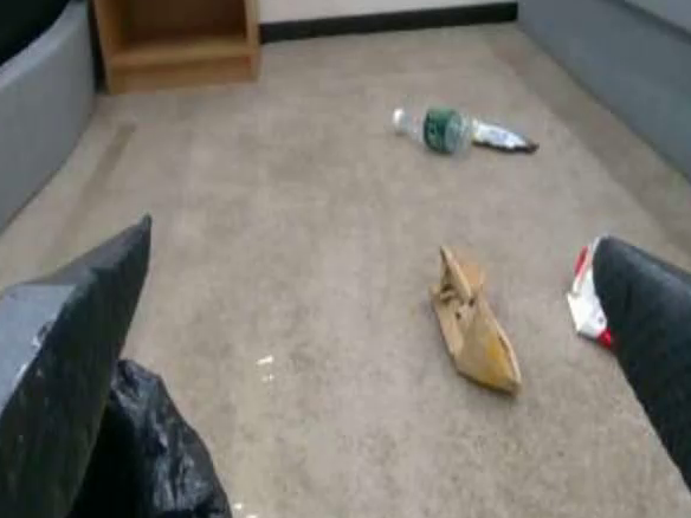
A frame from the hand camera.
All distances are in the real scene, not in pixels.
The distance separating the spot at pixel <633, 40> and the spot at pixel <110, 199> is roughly 104.4 centimeters.
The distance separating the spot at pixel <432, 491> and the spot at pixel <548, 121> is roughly 86.9 centimeters.
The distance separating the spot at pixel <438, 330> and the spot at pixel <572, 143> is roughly 58.6 centimeters.
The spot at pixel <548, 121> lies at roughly 126.3 centimeters from the camera.
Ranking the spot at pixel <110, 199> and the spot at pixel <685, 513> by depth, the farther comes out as the spot at pixel <110, 199>.
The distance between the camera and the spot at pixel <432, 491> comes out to 57.3 centimeters.
